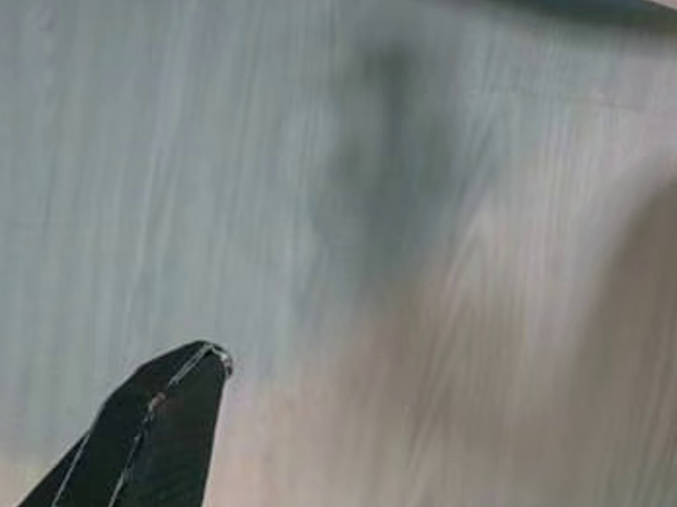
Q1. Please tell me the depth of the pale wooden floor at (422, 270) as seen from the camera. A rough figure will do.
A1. 63 cm

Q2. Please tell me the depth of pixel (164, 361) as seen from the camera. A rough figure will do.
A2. 10 cm

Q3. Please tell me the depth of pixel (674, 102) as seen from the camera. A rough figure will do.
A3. 55 cm

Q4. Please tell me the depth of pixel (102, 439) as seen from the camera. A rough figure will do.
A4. 8 cm

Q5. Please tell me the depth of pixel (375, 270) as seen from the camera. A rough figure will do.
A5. 64 cm

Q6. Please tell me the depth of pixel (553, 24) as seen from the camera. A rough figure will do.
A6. 57 cm

